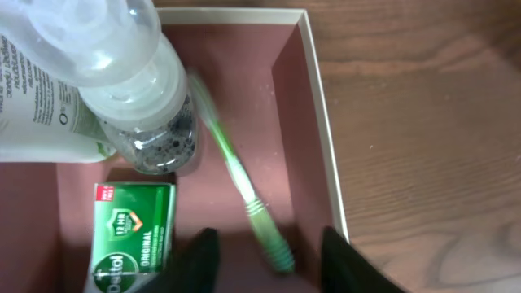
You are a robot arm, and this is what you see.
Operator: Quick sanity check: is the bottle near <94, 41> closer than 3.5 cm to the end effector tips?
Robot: no
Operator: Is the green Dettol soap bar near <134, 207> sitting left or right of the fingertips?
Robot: left
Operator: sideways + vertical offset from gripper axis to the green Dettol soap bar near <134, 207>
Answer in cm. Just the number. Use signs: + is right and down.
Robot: [-8.9, 4.7]
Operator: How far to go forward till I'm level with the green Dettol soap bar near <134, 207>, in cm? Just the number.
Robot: 7.7
